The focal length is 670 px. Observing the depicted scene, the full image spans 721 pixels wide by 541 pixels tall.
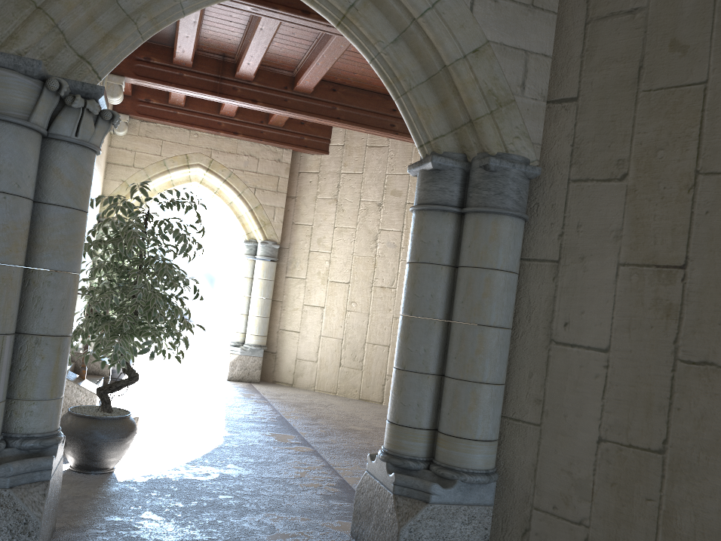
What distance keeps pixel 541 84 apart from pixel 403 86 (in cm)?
58

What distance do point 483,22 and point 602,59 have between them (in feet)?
1.68

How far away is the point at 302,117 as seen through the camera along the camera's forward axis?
689 centimetres

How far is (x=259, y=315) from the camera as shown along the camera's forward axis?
823 centimetres

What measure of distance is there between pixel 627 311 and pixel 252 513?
1.98 meters

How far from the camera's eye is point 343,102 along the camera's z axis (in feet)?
22.8

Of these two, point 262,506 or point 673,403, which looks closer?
point 673,403

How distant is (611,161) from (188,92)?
4.86 metres

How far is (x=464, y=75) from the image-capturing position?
2.72 meters

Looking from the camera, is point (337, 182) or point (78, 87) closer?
point (78, 87)

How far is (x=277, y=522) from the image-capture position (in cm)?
314

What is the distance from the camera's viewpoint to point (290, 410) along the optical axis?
6451mm

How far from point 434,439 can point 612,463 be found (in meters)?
0.71

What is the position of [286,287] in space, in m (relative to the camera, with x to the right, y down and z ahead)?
(-0.95, 0.22, 8.50)

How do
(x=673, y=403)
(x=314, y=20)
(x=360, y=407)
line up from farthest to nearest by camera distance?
(x=360, y=407) → (x=314, y=20) → (x=673, y=403)

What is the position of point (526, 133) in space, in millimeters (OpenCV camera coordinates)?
(689, -567, 2803)

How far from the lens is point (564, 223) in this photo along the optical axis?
109 inches

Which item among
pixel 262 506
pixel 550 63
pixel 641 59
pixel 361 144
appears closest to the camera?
pixel 641 59

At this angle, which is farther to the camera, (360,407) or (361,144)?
(361,144)

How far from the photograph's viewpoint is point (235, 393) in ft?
23.4

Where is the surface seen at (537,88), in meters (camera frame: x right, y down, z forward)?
(0.74, -0.76, 2.82)

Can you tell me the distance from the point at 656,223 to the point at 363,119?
483 cm

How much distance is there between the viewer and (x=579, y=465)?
259 cm
